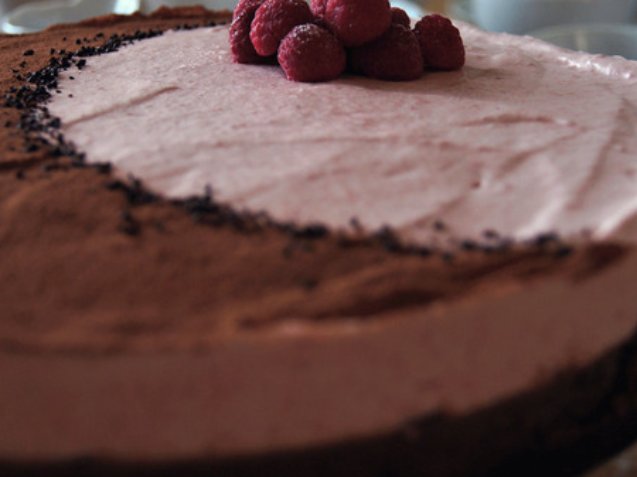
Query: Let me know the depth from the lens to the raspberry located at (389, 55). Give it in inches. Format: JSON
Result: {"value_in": 16.4}
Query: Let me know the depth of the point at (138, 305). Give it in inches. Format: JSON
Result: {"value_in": 12.3}
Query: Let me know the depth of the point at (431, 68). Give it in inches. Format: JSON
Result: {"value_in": 17.1}
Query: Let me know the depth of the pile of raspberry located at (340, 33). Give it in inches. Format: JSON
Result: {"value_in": 16.3}
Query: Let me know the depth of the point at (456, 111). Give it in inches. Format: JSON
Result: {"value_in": 15.5}
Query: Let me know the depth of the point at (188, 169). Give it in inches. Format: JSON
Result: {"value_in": 14.2}
